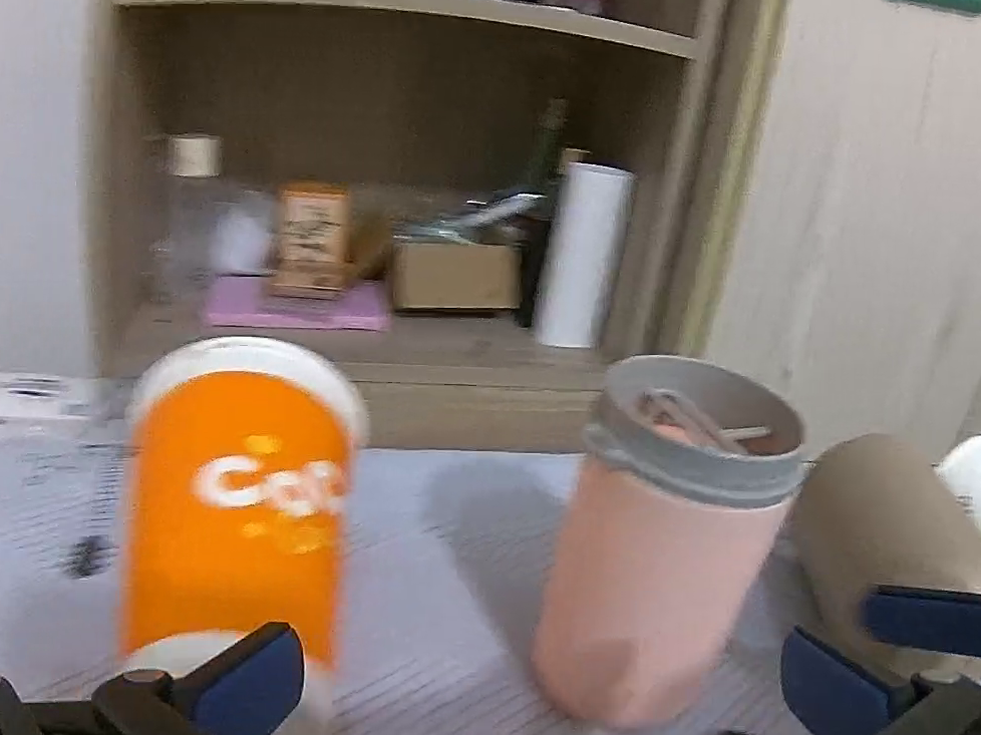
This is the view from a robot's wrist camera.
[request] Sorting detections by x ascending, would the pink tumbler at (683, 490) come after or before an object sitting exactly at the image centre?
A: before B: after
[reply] B
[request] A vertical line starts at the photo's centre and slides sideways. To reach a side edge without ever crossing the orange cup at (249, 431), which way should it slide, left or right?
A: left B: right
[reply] B
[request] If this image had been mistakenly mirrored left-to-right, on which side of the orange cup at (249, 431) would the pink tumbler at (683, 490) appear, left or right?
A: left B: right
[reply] A
